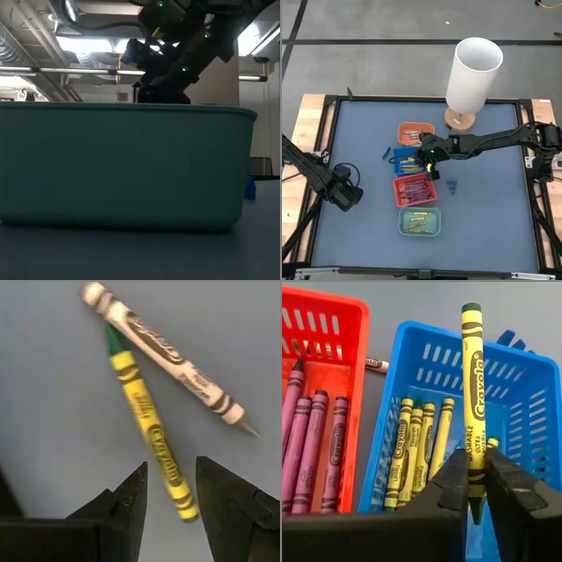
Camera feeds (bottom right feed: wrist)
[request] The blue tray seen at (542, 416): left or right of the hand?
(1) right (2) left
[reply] (1)
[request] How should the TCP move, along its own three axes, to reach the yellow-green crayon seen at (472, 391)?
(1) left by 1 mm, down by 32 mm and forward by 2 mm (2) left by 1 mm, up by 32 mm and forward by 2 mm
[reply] (2)
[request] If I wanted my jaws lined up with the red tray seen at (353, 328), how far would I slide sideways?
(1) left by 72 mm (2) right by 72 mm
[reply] (1)
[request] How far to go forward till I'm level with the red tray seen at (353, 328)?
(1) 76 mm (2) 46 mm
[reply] (1)
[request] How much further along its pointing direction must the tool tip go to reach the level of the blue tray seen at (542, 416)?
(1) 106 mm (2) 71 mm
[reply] (2)
